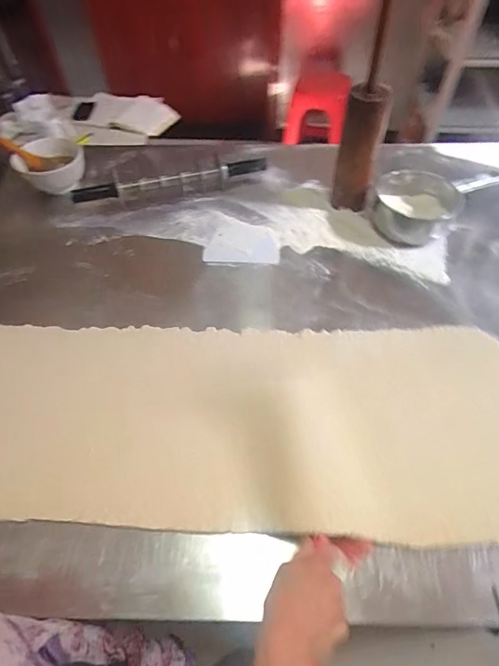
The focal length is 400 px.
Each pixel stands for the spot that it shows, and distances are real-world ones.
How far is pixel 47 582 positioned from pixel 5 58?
1877 millimetres

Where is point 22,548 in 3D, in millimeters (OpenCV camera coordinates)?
(-279, 265, 489)

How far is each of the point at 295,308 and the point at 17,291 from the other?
0.562m

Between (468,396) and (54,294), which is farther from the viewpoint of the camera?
(54,294)

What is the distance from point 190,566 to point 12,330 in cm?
50.2

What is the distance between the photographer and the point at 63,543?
0.491 m

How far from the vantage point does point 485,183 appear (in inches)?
34.40

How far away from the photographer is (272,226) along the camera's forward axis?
88.0 cm

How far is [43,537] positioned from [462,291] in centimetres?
78.9

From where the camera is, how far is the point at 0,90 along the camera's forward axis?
1635 millimetres

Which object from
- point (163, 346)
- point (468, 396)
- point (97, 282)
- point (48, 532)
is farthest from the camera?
point (97, 282)

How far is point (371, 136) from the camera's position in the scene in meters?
0.790

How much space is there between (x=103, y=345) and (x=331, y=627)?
0.516 meters

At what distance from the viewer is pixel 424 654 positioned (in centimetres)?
109.0

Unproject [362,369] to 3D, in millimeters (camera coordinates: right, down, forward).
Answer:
(182, 59, 638)

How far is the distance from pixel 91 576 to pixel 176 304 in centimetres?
43.7

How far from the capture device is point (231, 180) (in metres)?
0.968

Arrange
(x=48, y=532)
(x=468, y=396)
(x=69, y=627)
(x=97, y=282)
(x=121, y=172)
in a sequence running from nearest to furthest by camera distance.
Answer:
1. (x=69, y=627)
2. (x=48, y=532)
3. (x=468, y=396)
4. (x=97, y=282)
5. (x=121, y=172)

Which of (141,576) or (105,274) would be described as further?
(105,274)

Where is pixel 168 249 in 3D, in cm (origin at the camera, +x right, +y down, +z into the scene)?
(-17.2, -17.6, 84.4)

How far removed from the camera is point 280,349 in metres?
0.667

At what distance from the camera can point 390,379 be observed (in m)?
0.626
